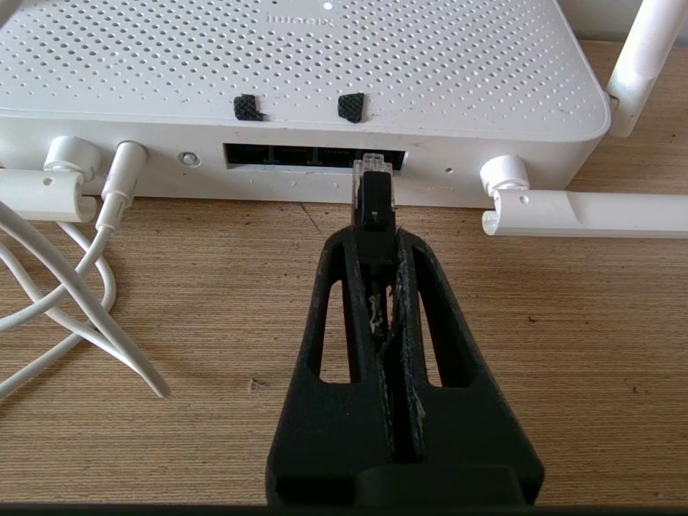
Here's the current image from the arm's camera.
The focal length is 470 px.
Query: Please determine whether pixel (x=295, y=269) is closer to the camera than pixel (x=84, y=476).
Result: No.
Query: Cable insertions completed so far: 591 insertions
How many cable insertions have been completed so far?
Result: So far, 591 insertions have been completed.
Query: More than 3 inches between the camera and pixel (x=620, y=342)?
Result: Yes.
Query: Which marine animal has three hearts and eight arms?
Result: An octopus
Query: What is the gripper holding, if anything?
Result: The gripper is holding a clear plastic network cable plug.
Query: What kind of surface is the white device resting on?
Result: The white device is resting on a brown wood-grain surface.
Query: camera to the router located at (x=276, y=78) distance pls
Report lengths in inches. A rough figure will do. Tell me briefly.
Result: Close to 6 inches.
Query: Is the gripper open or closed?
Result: The gripper is closed, with its fingers together at the tip.
Query: Pixel (x=246, y=37): more than 8 inches from the lens or not?
Result: No.
